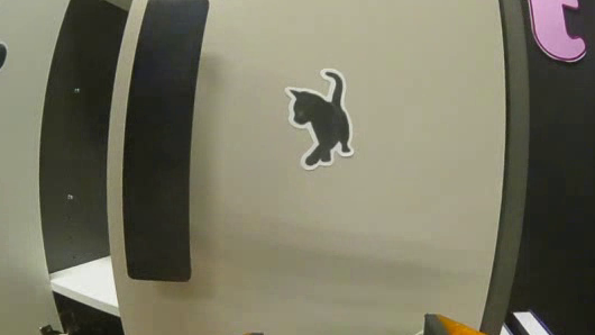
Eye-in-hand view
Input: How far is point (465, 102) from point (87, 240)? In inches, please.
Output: 20.7
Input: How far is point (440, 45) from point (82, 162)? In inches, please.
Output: 19.0
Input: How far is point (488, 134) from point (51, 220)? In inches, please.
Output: 20.0
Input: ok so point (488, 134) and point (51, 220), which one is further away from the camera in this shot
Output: point (51, 220)
